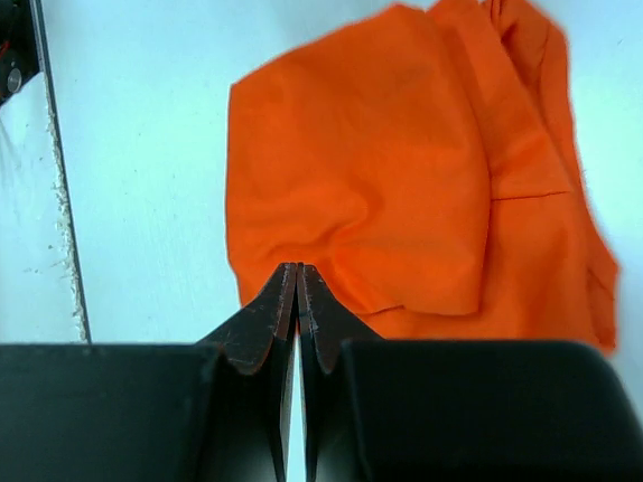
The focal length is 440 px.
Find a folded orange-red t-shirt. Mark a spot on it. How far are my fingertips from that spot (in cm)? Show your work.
Where the fingertips would meet: at (295, 273), depth: about 14.9 cm
Folded orange-red t-shirt: at (389, 179), depth: about 26.0 cm
Ahead = object depth - fingertip depth = 26.0 - 14.9 = 11.1 cm
Right of the fingertips: about 5.5 cm
Down from the fingertips: about -4.0 cm
Total distance = sqrt(ahead^2 + right^2 + down^2) = sqrt(11.1^2 + 5.5^2 + (-4.0)^2) = 13.0 cm
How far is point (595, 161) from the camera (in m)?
0.235
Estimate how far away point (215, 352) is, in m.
0.037
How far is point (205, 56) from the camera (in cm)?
38.7
